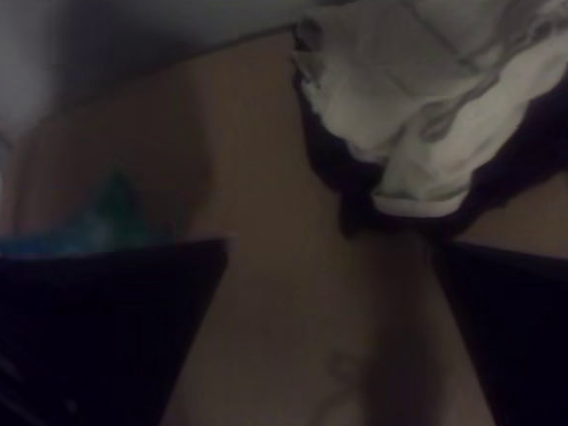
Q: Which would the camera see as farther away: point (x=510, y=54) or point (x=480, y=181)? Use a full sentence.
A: Of point (x=510, y=54) and point (x=480, y=181), the more distant from the viewpoint is point (x=480, y=181).
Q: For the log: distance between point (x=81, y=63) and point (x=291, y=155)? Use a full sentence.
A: Point (x=81, y=63) and point (x=291, y=155) are 675 mm apart.
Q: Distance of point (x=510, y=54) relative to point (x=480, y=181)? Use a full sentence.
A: The Euclidean distance from point (x=480, y=181) to point (x=510, y=54) measures 115 mm.
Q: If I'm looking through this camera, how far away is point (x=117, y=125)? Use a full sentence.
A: The image puts point (x=117, y=125) at a depth of 580 mm.
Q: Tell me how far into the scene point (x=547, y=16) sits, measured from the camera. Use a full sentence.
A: The depth of point (x=547, y=16) is 171 mm.
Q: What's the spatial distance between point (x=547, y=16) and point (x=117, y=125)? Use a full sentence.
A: From point (x=547, y=16) to point (x=117, y=125) it is 675 mm.
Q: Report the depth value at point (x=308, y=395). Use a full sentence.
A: The distance between the lens and point (x=308, y=395) is 339 mm.
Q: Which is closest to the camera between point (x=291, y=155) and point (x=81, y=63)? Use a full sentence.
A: Comparing point (x=291, y=155) and point (x=81, y=63), the smaller distance from the camera belongs to point (x=291, y=155).
